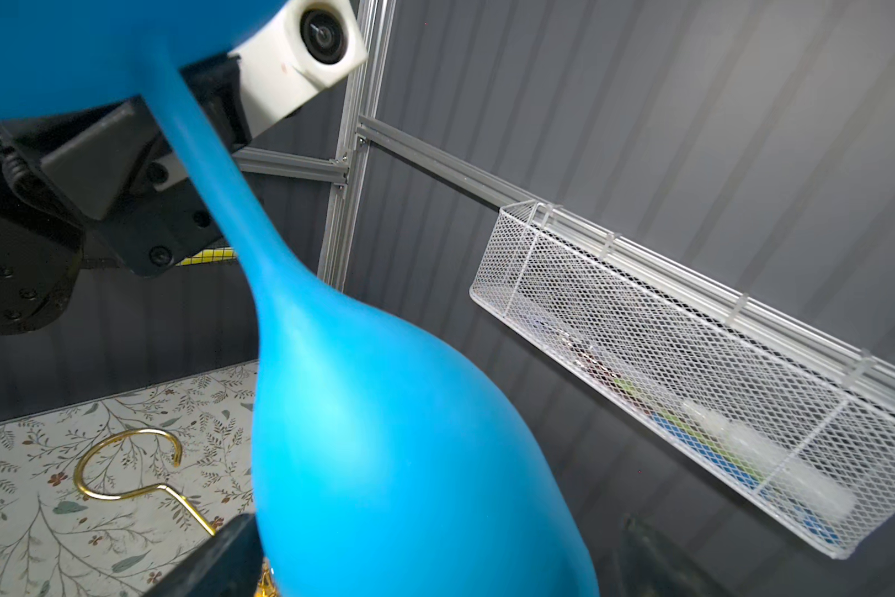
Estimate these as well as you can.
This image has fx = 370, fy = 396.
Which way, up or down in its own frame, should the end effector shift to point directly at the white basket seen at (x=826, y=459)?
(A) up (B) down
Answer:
(B) down
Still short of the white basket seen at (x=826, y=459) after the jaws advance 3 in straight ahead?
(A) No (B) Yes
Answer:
(B) Yes
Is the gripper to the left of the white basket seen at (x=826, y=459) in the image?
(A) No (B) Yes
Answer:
(B) Yes
